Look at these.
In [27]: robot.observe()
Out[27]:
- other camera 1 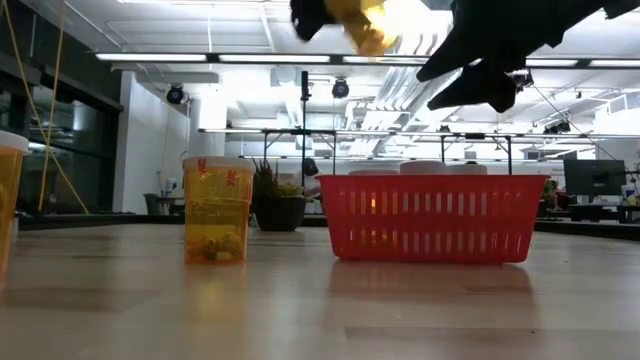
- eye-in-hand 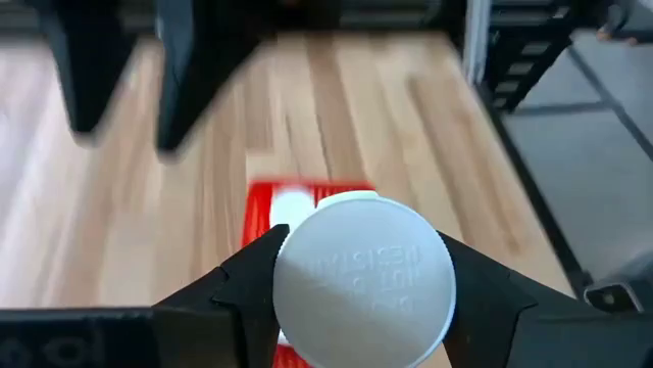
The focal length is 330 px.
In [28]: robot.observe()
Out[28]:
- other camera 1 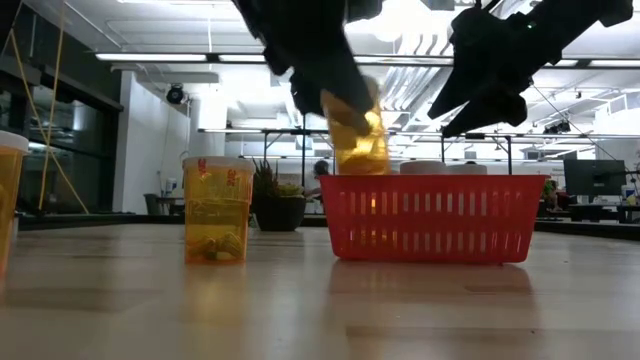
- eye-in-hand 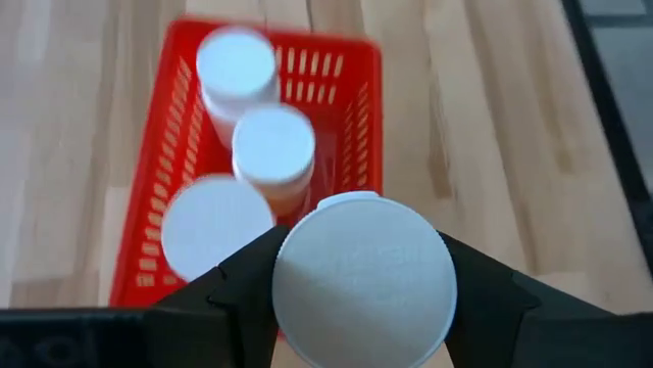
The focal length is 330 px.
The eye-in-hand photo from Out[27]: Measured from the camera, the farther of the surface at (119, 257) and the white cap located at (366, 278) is the surface at (119, 257).
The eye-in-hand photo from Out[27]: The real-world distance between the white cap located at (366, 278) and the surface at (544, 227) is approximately 36.3 centimetres.
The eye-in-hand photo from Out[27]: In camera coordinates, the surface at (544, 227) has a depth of 36.0 centimetres.
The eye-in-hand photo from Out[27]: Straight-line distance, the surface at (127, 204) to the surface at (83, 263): 6.4 centimetres.
